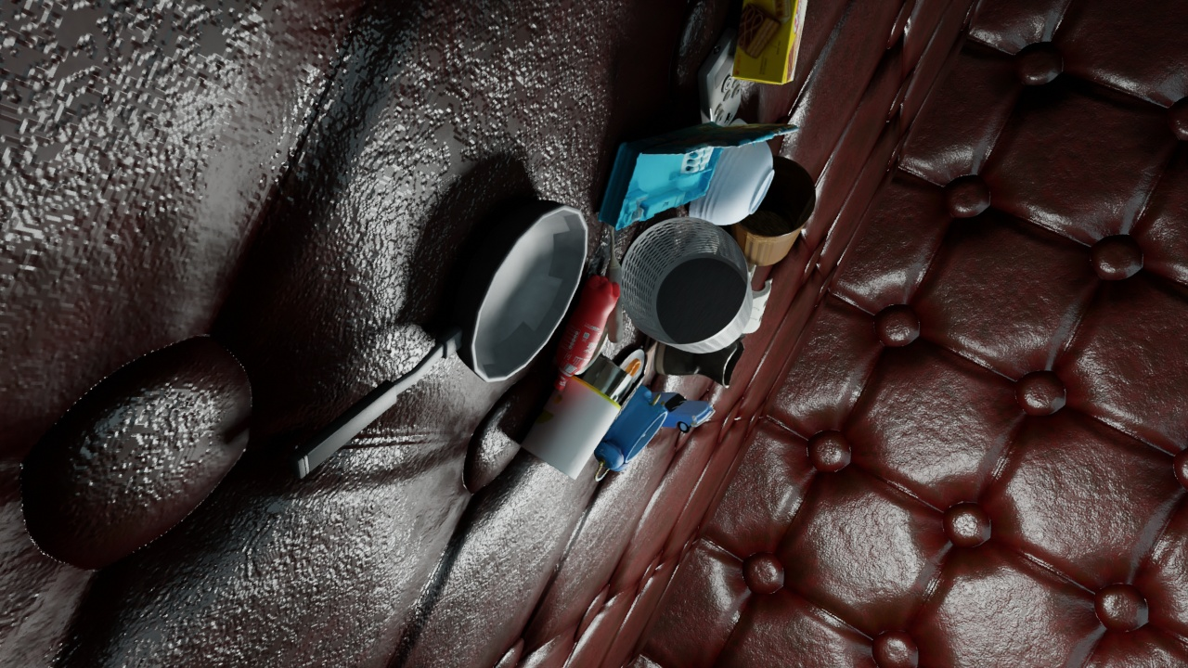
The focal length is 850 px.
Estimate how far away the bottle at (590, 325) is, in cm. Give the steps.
Edge pixels: (606, 277), (558, 390)
Actual size ≈ 14.3 cm
Apparent size = √((606 - 558)² + (390 - 277)²) = 123 px
Depth = focal length × actual size / apparent size = 850 × 14.3 / 123 = 98.8 cm
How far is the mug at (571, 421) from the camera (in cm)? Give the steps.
Edge pixels: (594, 387), (546, 463)
Actual size ≈ 11.0 cm
Apparent size = √((594 - 546)² + (463 - 387)²) = 90 px
Depth = focal length × actual size / apparent size = 850 × 11.0 / 90 = 103.9 cm
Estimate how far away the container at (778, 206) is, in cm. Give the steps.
Edge pixels: (805, 169), (747, 260)
Actual size ≈ 17.1 cm
Apparent size = √((805 - 747)² + (260 - 169)²) = 108 px
Depth = focal length × actual size / apparent size = 850 × 17.1 / 108 = 134.6 cm
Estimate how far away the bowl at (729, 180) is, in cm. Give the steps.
Edge pixels: (764, 139), (712, 223)
Actual size ≈ 13.5 cm
Apparent size = √((764 - 712)² + (223 - 139)²) = 99 px
Depth = focal length × actual size / apparent size = 850 × 13.5 / 99 = 115.9 cm
